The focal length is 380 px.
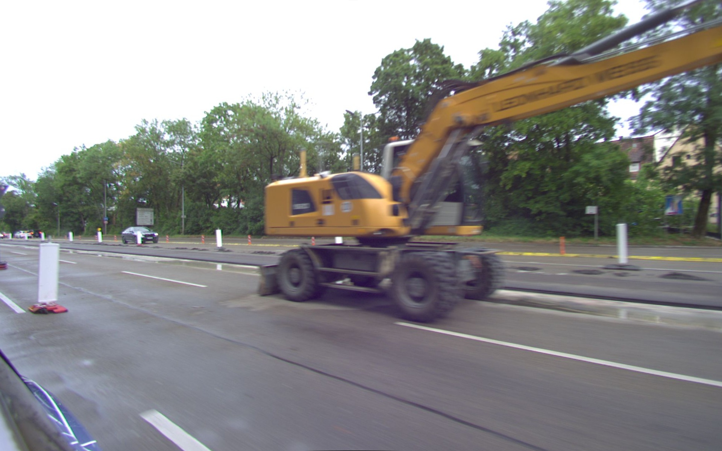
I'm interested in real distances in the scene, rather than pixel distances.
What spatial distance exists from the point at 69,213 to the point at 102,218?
53.0 feet

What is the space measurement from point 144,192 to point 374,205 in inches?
2463

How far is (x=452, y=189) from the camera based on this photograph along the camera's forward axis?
22.6ft

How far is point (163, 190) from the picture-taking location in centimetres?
5693

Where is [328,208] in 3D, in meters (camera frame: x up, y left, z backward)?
(0.29, 0.50, -6.83)

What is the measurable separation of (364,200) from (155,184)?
59714 mm

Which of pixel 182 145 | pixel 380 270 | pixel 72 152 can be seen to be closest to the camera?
pixel 380 270

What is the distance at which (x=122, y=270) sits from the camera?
14408mm

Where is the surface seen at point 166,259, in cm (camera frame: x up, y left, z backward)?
(-184, 1002, -1994)

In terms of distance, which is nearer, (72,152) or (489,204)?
(489,204)

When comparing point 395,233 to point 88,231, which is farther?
point 88,231

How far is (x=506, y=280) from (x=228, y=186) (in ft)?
143

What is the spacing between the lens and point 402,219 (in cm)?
651

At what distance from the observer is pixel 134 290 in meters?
9.21

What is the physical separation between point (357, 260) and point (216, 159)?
118 ft

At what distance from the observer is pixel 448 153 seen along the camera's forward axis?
624 cm

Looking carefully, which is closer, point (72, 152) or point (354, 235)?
point (354, 235)

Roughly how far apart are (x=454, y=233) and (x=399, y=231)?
1202 mm

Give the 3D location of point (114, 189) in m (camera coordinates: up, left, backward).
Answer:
(5.65, 39.91, -62.06)

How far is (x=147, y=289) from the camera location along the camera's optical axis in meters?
9.41

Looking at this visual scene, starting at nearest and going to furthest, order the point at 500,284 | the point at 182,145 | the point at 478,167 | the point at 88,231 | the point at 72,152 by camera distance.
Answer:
the point at 500,284 → the point at 478,167 → the point at 182,145 → the point at 72,152 → the point at 88,231

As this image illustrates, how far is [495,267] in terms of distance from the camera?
7000 mm

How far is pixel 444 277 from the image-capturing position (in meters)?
5.32
